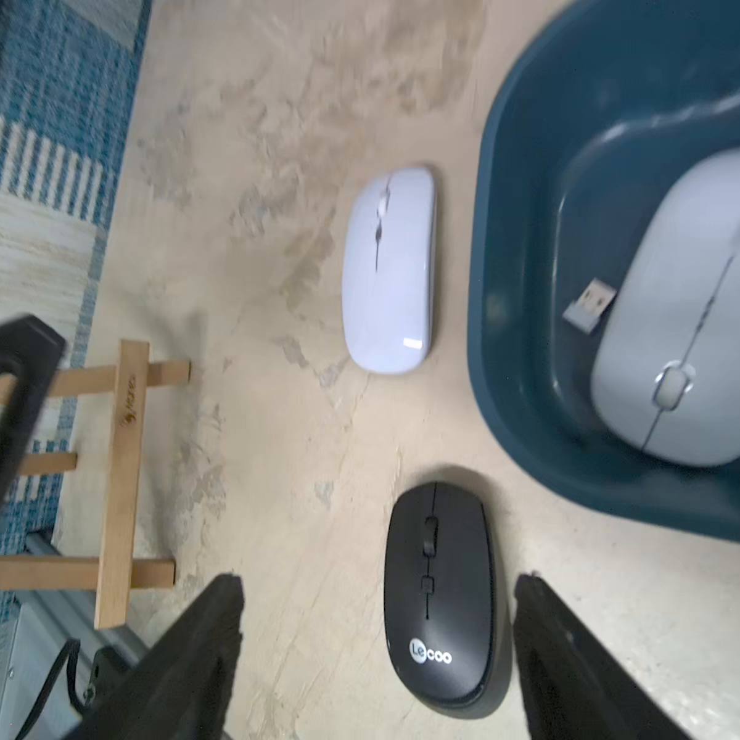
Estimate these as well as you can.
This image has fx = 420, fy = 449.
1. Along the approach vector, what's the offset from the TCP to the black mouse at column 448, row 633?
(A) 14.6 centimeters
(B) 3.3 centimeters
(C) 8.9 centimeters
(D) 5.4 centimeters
(D) 5.4 centimeters
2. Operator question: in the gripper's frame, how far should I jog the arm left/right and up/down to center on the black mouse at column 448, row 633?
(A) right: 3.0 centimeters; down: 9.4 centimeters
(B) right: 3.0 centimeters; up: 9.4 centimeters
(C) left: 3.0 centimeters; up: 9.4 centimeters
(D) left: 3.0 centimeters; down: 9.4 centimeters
(A) right: 3.0 centimeters; down: 9.4 centimeters
